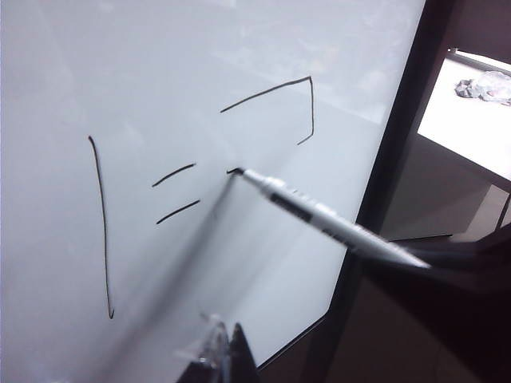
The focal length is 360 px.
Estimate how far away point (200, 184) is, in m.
0.23
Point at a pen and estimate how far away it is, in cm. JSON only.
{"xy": [364, 242], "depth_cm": 20.9}
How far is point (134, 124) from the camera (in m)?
0.18
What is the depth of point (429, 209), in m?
1.54
